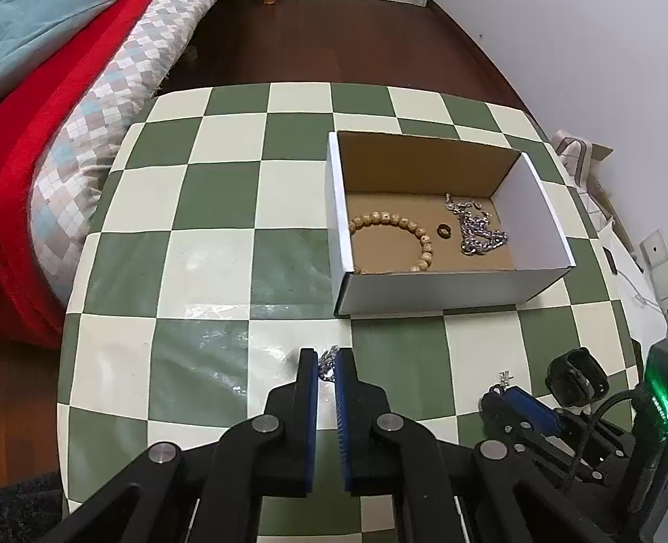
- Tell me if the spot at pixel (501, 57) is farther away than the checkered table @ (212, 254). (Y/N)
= Y
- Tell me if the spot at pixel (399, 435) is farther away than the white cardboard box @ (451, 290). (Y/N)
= N
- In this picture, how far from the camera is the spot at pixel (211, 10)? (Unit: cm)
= 143.4
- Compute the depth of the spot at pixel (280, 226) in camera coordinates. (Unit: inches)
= 11.0
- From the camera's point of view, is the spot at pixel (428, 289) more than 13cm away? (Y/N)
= Y
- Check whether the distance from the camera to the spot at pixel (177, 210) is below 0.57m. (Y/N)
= Y
